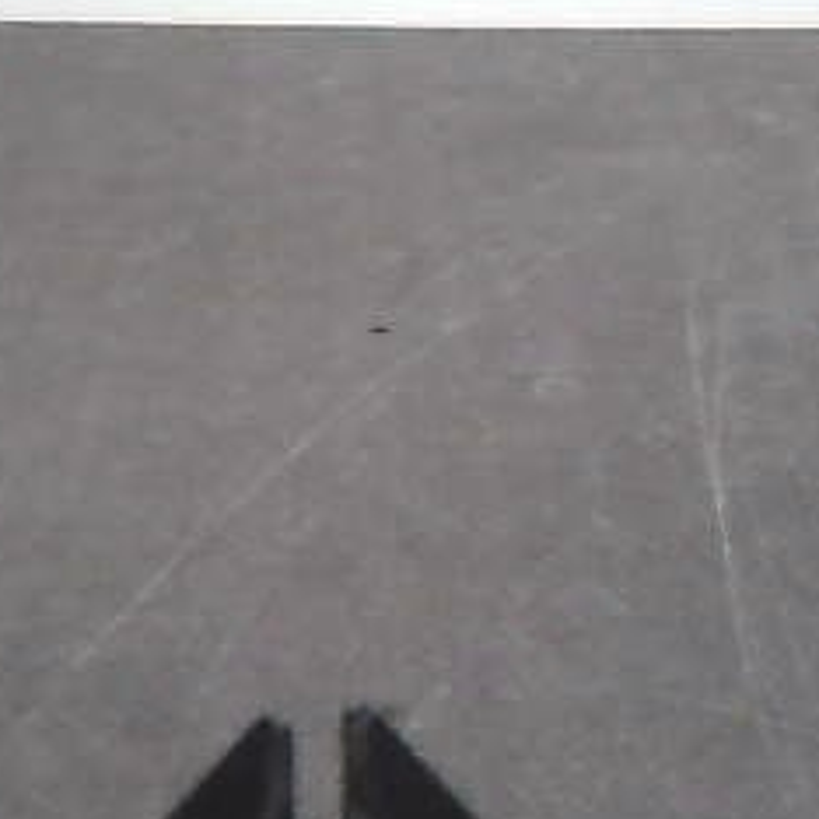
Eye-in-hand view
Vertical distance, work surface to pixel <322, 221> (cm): 0.0
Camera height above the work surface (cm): 22.2
